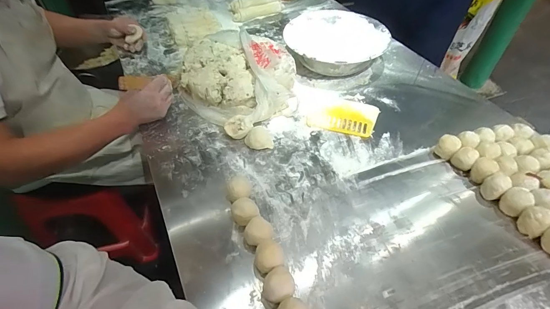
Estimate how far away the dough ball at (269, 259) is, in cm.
46.1
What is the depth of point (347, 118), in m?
0.703
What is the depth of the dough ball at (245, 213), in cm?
51.3
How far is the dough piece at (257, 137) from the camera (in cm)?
64.7
